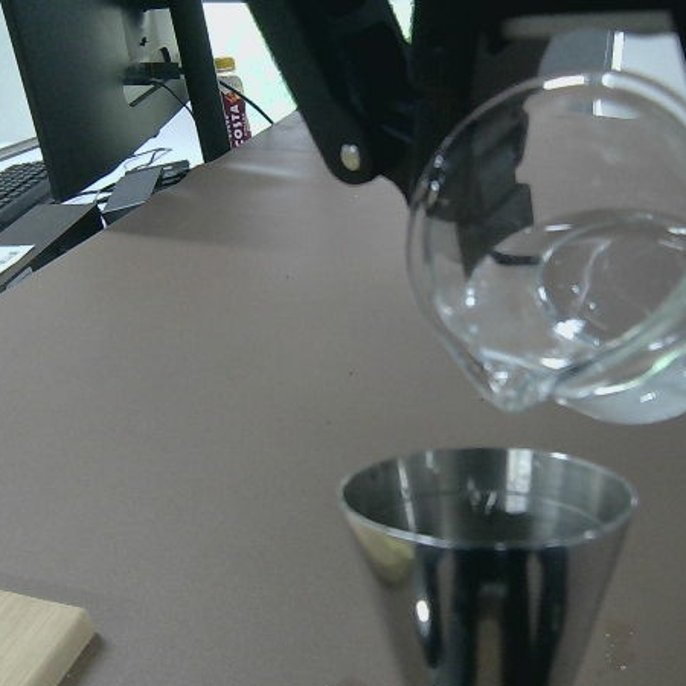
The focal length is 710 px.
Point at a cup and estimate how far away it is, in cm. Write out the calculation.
Position in the image: (570, 230)
Endpoints: (553, 399), (585, 74)
Span in the image = sqrt((585 - 553)^2 + (399 - 74)^2) = 327 px
Real span: about 4.9 cm
Distance from the camera = focal length * real span / span in the image = 710 * 4.9 / 327 = 10.6 cm
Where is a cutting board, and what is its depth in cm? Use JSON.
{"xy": [5, 647], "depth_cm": 29.9}
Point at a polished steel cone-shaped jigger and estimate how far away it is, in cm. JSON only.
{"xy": [500, 604], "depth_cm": 10.0}
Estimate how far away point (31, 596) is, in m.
0.34
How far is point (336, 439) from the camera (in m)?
0.44
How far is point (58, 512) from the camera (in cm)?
39.1
